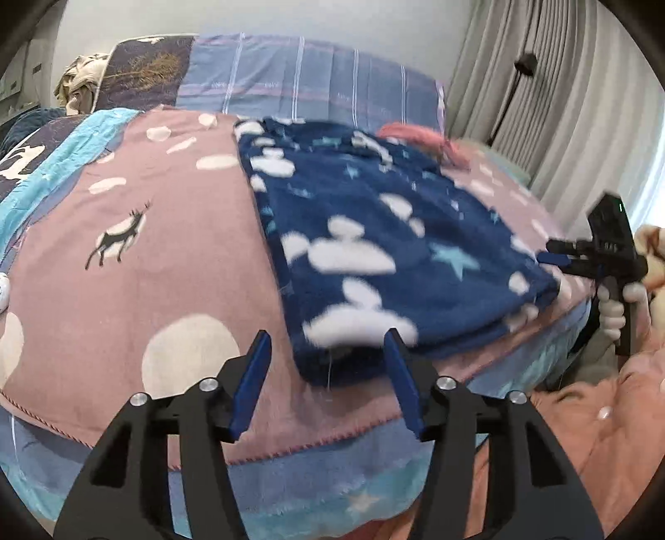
In terms of distance to the camera, between the point at <225, 396> and the point at <112, 291> the larger belongs to the point at <112, 291>.
In terms of distance to the camera, between the point at <318, 180> and the point at <407, 390> the larger belongs to the point at <318, 180>.
In terms of distance to the camera, between the point at <489, 293> and the point at <232, 96> the larger belongs to the point at <232, 96>.
The distance of the point at <232, 96> from the point at <242, 124> is about 0.675 m.
The depth of the point at <242, 124> is 0.430 m.
The estimated distance from the point at <318, 180> to the point at <112, 291> is 0.241 m.
A string stretched from the point at <489, 293> to the point at <225, 396> would measure 0.211 m.
